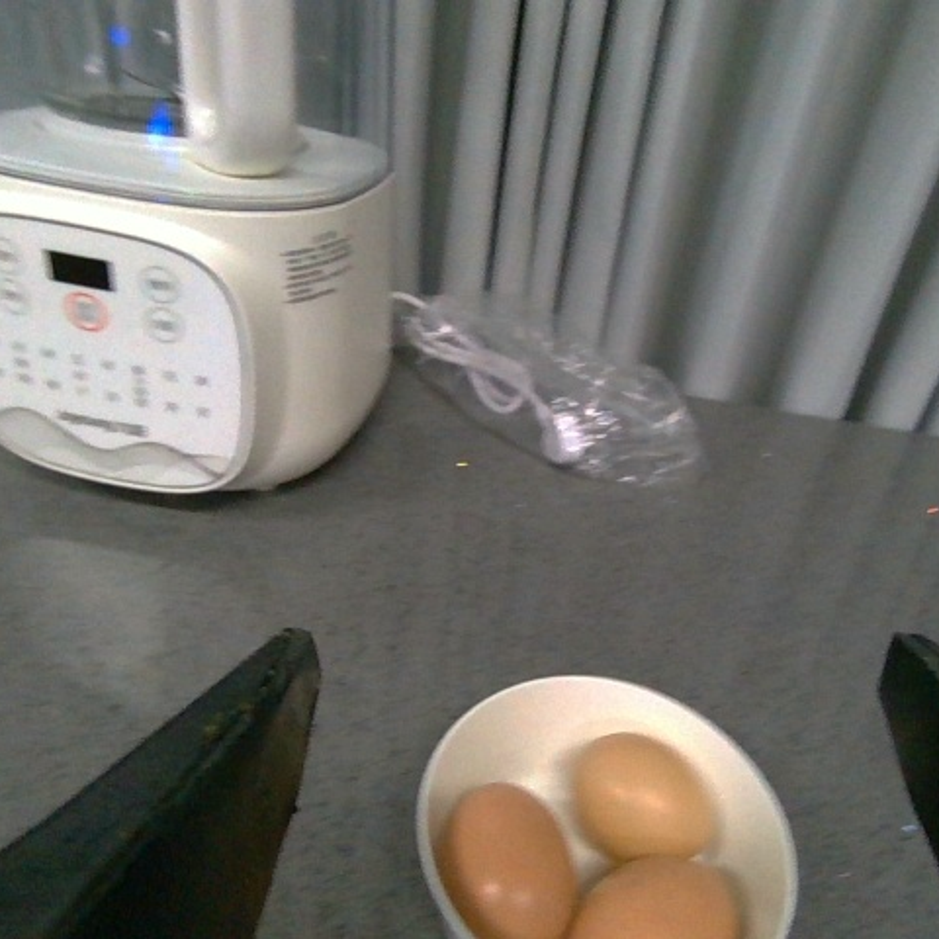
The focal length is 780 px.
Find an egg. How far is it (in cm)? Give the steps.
Position in the image: (642, 803)
Edge pixels: (576, 799), (705, 791)
Apparent size = sqrt((705 - 576)**2 + (799 - 791)**2) = 129 px
Real size ~ 4.5 cm
Depth = focal length * real size / apparent size = 780 * 4.5 / 129 = 27.2 cm
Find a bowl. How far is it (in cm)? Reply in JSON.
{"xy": [525, 734], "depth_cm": 29.0}
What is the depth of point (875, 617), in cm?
43.7
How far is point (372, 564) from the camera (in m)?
0.41
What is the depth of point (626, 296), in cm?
61.9
